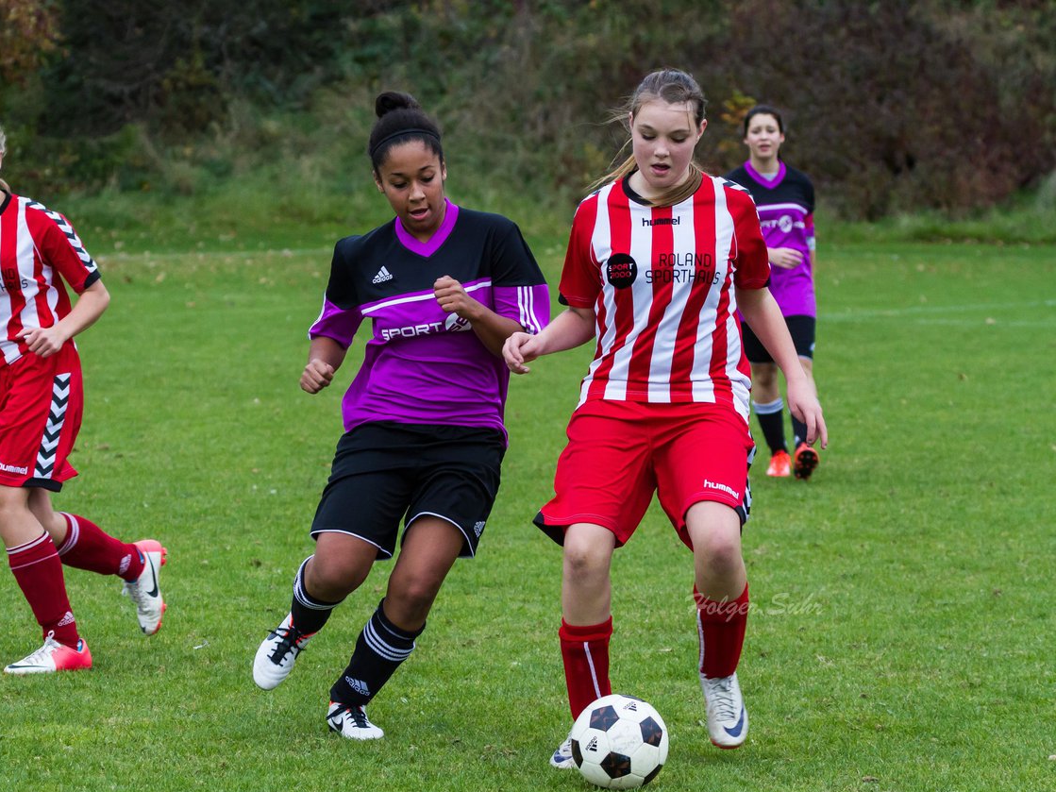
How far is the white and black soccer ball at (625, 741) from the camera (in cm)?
803.9
